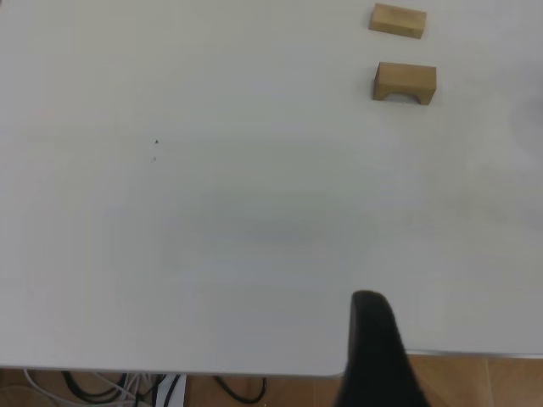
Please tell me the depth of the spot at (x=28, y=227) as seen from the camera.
From the viewpoint of this photo, the spot at (x=28, y=227) is 50.8 centimetres away.

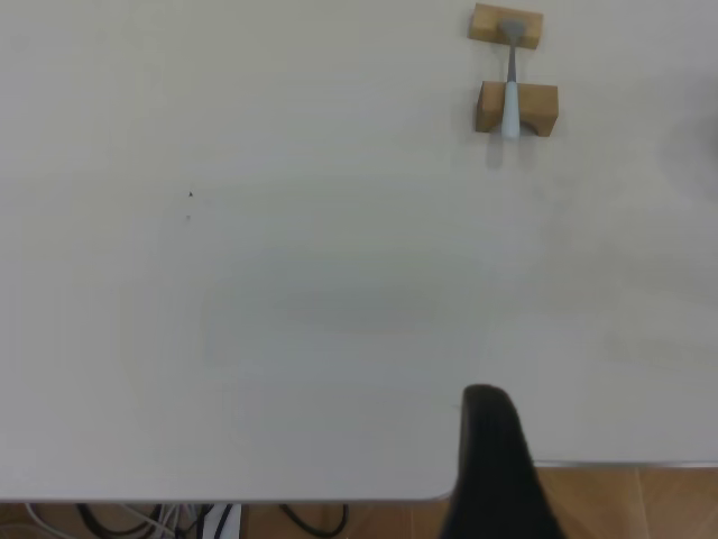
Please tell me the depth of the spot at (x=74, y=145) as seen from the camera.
From the viewpoint of this photo, the spot at (x=74, y=145) is 56.7 centimetres away.

